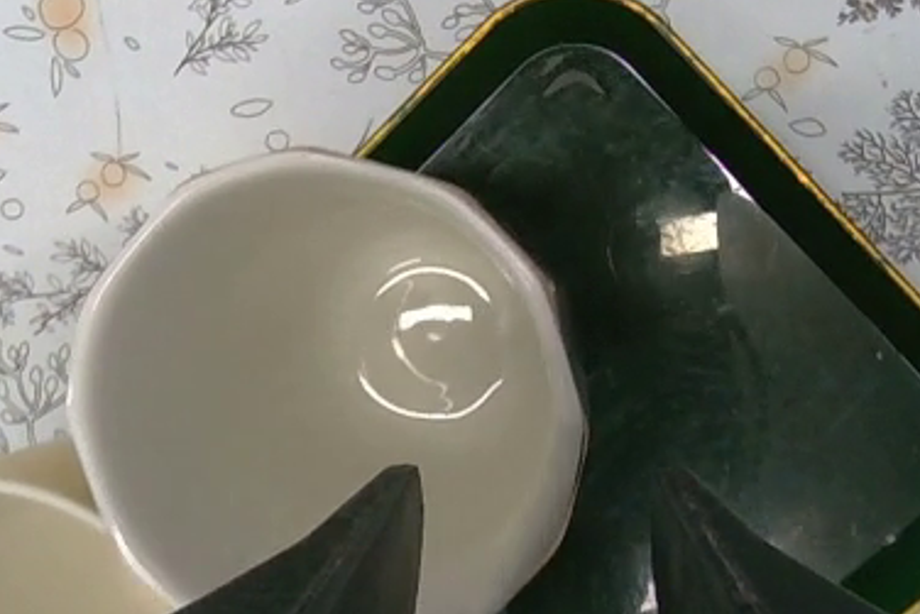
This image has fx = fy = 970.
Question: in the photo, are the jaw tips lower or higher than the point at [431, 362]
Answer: Lower.

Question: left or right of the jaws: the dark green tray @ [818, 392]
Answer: Right.

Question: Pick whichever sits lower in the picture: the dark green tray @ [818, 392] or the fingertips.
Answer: The fingertips.

